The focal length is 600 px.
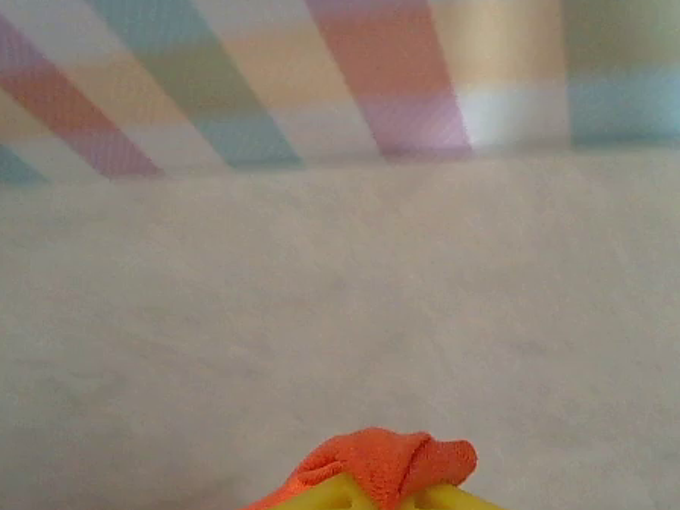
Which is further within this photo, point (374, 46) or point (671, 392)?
point (374, 46)

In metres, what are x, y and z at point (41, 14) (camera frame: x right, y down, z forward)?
(-0.242, -0.195, 0.504)

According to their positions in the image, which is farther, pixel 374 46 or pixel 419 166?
pixel 419 166

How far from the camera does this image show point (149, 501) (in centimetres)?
50.0

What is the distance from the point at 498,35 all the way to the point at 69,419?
0.51m

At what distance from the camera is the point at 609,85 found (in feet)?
1.46

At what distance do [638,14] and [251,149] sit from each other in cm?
37.0

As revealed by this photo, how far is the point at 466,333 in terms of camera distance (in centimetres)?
46.5

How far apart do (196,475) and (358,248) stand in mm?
238

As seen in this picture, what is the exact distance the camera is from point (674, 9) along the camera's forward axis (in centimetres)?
38.1

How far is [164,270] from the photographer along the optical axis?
61.7 centimetres

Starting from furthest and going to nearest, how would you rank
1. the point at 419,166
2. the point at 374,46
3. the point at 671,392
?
1. the point at 419,166
2. the point at 374,46
3. the point at 671,392

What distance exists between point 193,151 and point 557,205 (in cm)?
37.3

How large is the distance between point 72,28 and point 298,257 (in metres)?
0.27

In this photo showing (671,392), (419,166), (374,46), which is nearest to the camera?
(671,392)

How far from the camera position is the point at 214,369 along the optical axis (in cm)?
53.8

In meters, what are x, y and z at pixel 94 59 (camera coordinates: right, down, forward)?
(-0.215, -0.171, 0.543)

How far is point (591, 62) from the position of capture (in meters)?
0.43

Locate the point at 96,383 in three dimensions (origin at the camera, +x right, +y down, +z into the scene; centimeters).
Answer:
(-23.4, 12.4, 58.1)

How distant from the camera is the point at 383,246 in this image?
0.53 meters

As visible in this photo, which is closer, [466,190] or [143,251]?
[466,190]

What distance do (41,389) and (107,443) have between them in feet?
0.36

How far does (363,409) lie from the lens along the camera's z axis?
0.47 metres
